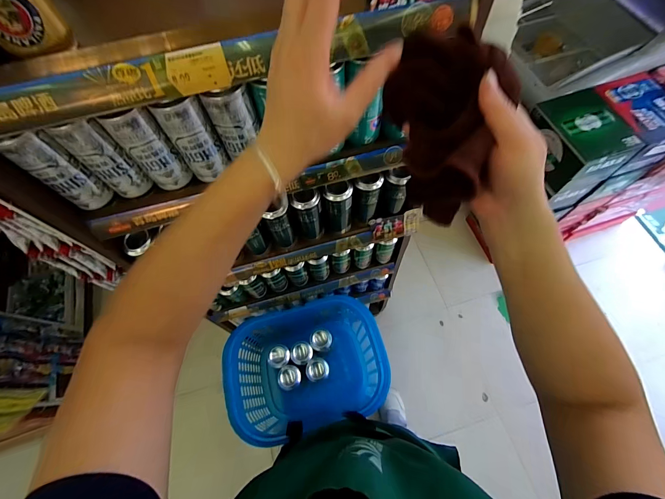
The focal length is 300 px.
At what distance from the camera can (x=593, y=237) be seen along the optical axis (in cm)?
169.1

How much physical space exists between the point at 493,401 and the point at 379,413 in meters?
0.52

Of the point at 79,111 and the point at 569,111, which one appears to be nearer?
the point at 79,111

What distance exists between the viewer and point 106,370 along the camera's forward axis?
0.25 meters

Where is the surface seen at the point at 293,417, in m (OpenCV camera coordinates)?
(-0.126, 0.540, 0.969)

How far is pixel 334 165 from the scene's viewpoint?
1.770ft

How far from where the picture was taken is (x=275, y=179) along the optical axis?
25.2cm

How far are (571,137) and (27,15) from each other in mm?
1278

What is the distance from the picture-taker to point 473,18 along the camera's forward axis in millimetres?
348

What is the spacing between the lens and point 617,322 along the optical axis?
66.04 inches

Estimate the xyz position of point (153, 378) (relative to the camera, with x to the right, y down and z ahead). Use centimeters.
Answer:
(-15.5, 11.1, 26.0)

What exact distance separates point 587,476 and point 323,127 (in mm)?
381

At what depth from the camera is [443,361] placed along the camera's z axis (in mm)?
1545

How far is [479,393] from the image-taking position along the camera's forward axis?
1.40 meters

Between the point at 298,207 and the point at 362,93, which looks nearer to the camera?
the point at 362,93

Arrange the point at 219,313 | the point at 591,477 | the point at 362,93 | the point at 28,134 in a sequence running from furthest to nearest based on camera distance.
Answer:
1. the point at 219,313
2. the point at 28,134
3. the point at 591,477
4. the point at 362,93

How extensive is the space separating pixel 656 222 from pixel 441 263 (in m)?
1.32

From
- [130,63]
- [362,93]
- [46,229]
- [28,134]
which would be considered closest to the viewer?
[362,93]

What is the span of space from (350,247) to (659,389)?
6.288 ft

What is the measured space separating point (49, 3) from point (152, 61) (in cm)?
10.8

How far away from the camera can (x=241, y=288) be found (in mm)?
885

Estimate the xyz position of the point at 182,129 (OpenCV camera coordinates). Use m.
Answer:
(-0.207, -0.167, 0.418)

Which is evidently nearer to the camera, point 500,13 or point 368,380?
point 500,13
